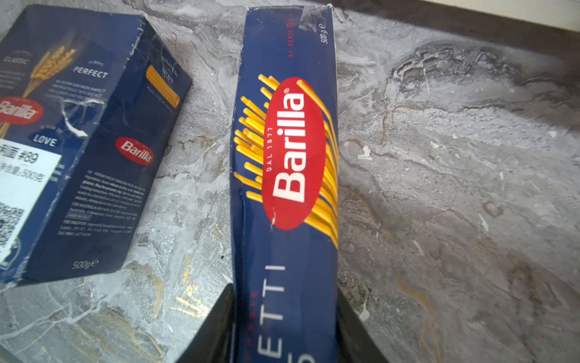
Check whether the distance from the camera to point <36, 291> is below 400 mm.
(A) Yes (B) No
A
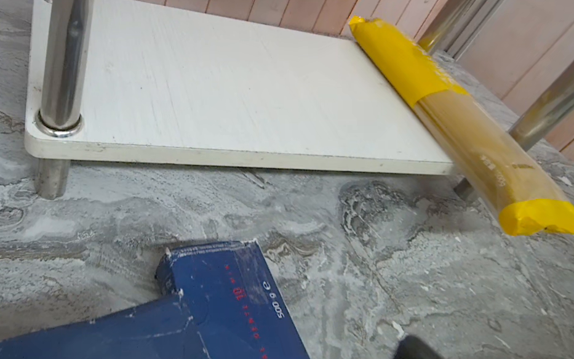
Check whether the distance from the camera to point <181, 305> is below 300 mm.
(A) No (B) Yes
B
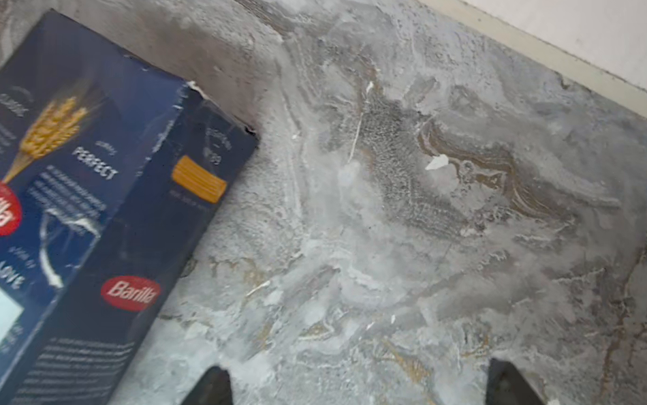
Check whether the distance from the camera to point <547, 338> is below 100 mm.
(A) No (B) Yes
A
